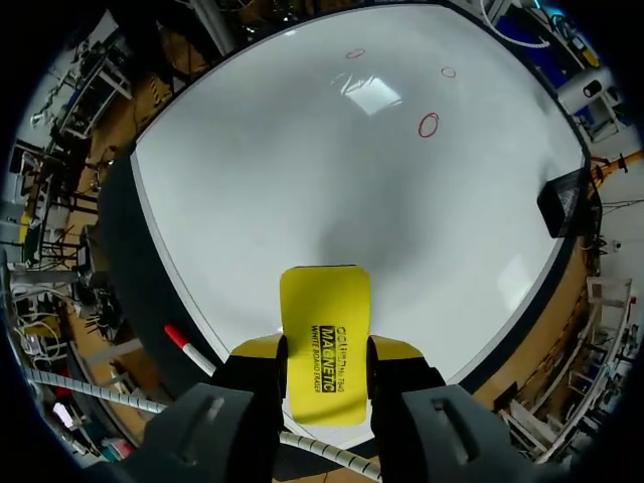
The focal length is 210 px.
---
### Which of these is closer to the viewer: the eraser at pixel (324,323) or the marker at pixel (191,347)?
the eraser

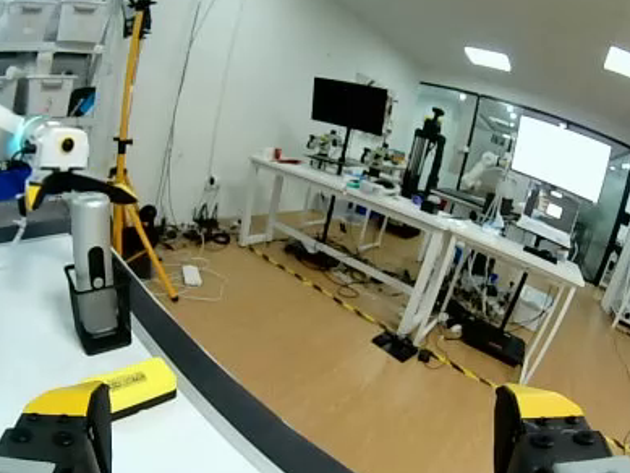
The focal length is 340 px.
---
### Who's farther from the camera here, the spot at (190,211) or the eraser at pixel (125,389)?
the spot at (190,211)

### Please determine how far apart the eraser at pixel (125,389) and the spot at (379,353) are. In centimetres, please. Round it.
166 cm

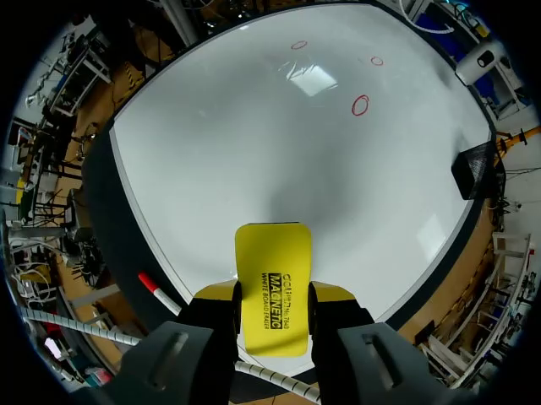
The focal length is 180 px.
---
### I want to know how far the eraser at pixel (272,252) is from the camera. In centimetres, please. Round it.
11 cm

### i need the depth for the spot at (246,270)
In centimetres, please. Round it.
11 cm

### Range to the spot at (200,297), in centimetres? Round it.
9 cm

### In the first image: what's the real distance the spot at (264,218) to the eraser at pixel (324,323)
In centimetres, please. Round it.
13 cm

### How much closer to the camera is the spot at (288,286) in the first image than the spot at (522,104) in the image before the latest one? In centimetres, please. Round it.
446 cm

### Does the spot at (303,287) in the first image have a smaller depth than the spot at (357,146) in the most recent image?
yes

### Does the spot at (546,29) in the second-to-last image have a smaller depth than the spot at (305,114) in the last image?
no

